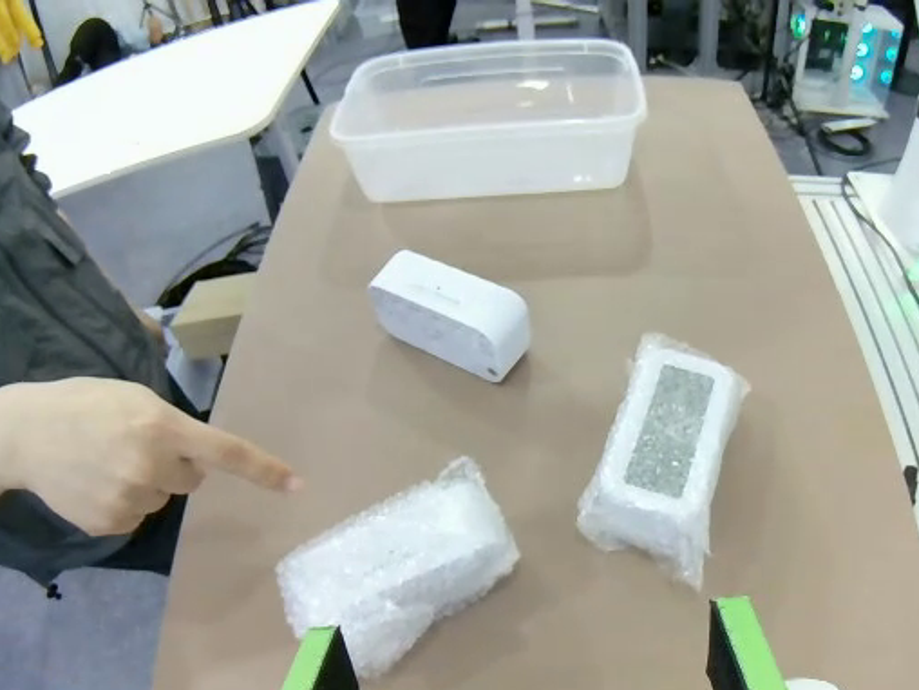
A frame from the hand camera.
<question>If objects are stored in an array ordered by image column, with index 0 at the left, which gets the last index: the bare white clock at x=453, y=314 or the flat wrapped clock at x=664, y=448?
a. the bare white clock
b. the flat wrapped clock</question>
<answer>b. the flat wrapped clock</answer>
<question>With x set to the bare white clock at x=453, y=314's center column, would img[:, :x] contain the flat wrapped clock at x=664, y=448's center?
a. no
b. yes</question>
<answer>a. no</answer>
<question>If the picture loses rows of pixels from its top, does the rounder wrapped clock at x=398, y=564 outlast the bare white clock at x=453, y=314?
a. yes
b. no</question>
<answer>a. yes</answer>
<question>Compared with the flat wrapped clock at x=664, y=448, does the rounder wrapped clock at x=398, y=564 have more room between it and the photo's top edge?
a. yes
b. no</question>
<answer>a. yes</answer>
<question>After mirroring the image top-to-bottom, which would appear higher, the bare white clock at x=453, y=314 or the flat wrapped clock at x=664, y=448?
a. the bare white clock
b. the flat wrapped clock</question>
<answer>b. the flat wrapped clock</answer>
